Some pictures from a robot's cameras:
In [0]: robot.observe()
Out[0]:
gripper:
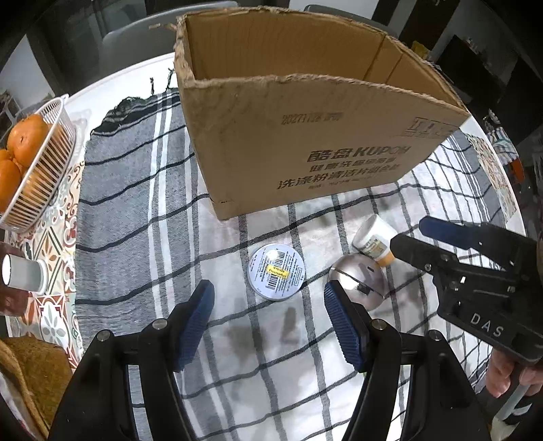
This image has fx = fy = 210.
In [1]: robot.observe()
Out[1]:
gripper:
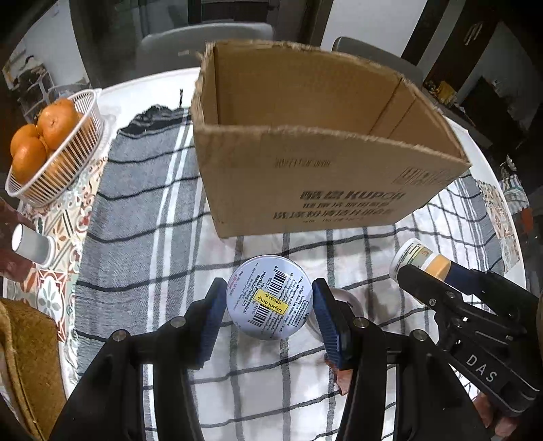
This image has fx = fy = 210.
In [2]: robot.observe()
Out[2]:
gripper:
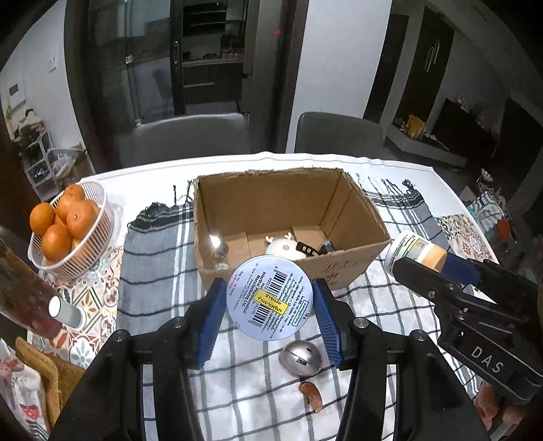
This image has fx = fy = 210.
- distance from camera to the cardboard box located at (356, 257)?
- 236 millimeters.
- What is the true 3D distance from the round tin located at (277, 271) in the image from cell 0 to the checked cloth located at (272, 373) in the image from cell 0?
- 99 millimeters.
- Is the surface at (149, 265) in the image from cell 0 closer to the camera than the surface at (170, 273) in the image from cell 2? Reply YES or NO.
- YES.
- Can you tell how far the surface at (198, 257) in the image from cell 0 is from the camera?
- 176 millimeters.
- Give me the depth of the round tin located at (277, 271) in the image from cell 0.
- 174 millimeters.
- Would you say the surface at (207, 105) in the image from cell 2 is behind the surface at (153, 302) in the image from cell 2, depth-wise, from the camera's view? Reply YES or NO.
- YES.
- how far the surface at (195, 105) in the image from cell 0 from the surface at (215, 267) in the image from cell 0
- 143 millimeters.
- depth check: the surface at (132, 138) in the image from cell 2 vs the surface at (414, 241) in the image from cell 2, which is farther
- The surface at (132, 138) in the image from cell 2.
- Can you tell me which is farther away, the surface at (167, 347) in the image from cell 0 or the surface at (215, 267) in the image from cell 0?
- The surface at (215, 267) in the image from cell 0.
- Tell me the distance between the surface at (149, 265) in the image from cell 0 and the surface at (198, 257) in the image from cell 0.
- 57 millimeters.
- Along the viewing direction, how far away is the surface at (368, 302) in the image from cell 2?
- 334 millimeters.
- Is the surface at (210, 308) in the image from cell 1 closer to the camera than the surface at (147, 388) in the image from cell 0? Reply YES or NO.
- NO.
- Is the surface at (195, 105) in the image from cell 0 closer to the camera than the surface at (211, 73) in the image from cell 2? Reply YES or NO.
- YES.
